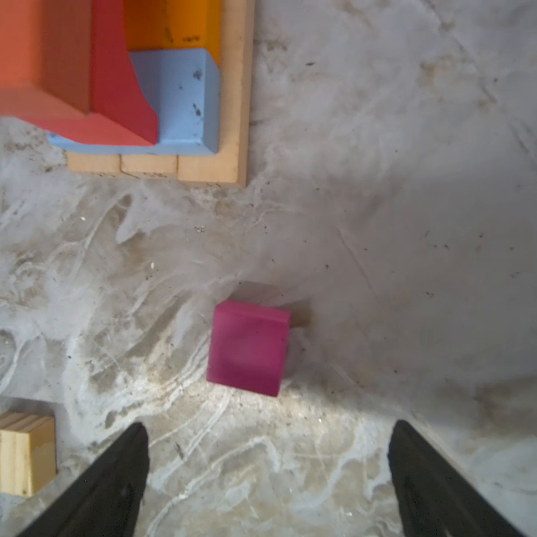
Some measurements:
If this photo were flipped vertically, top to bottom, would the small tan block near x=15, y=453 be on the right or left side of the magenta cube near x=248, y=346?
left
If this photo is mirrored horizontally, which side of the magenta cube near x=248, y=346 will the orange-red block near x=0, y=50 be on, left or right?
right
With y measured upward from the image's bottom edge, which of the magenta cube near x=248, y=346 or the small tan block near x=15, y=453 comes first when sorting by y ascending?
the small tan block
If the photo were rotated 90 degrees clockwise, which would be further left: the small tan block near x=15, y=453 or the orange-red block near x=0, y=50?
the small tan block
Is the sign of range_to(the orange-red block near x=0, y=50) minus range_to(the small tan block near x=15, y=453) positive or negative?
negative
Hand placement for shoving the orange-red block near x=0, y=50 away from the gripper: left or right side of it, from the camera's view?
right
